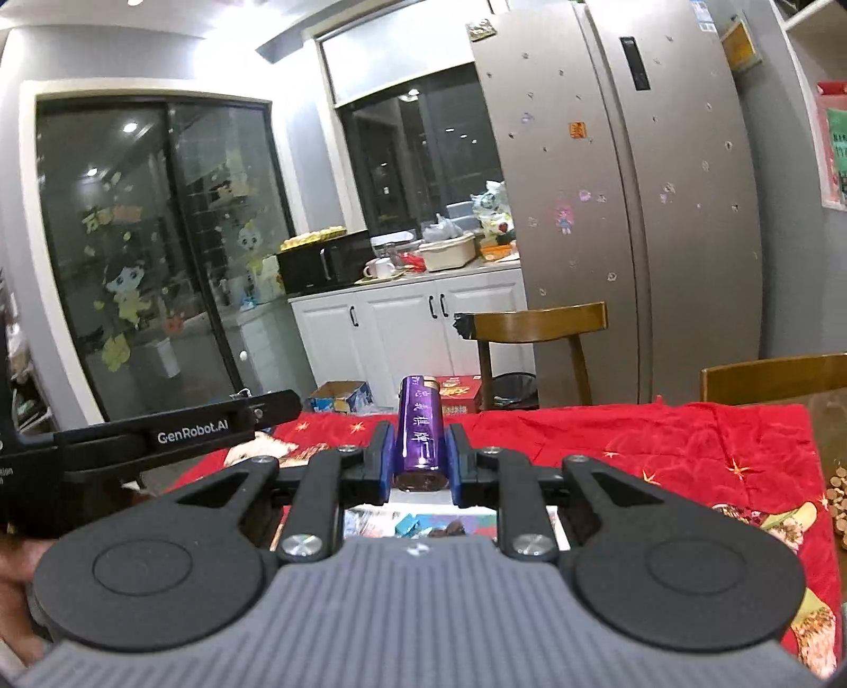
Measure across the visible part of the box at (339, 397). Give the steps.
Actual span ≈ 37.5 cm
Endpoints: (308, 397), (372, 397)
Apparent span = 372 - 308 = 64 px
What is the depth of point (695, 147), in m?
0.949
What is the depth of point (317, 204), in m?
2.392
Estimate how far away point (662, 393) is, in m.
1.272
